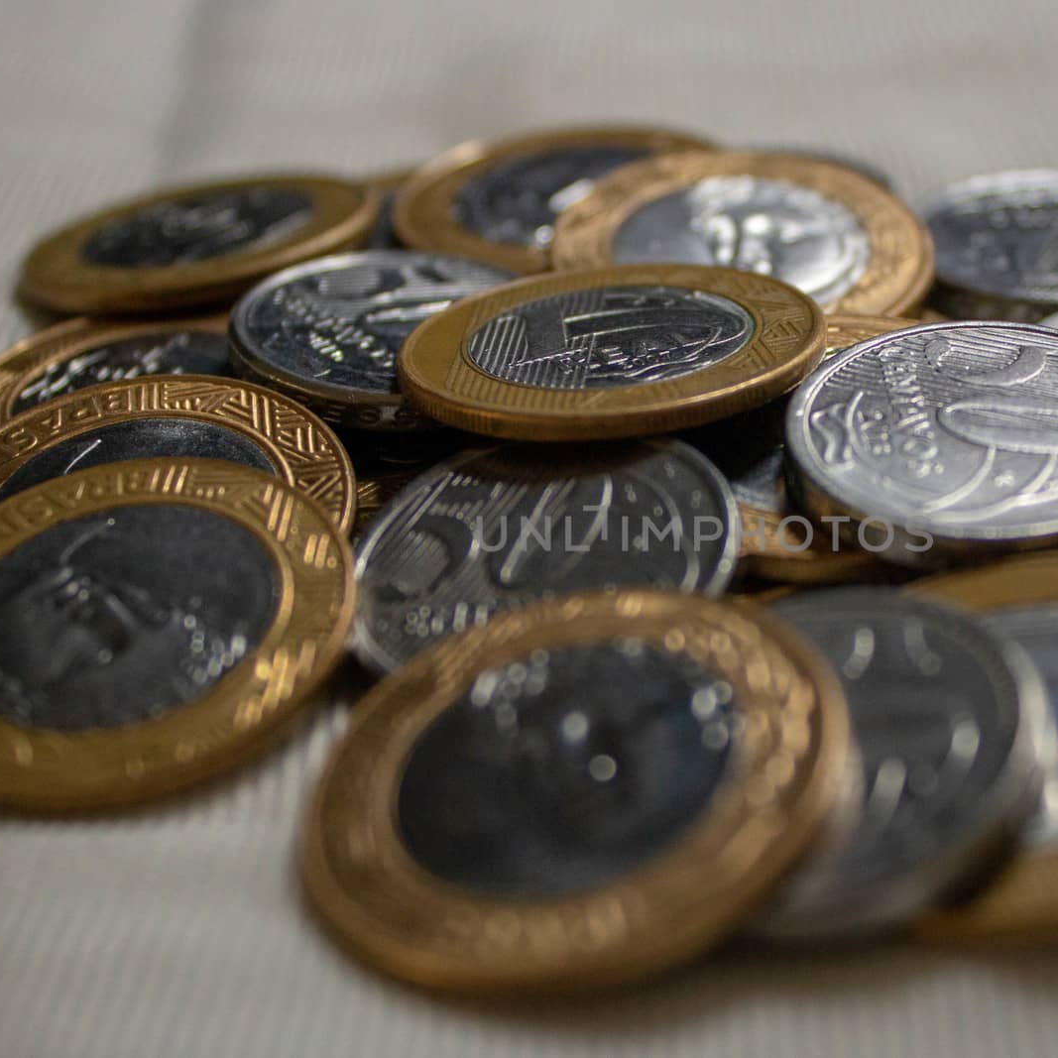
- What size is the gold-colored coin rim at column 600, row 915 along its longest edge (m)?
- 0.026 metres end to end.
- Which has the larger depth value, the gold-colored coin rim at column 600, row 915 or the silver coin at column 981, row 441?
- The silver coin is the more distant one.
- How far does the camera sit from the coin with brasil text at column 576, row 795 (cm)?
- It's roughly 9.2 centimetres from the lens.
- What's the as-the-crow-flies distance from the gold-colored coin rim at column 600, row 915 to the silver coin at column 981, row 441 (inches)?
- It's about 1.5 inches.
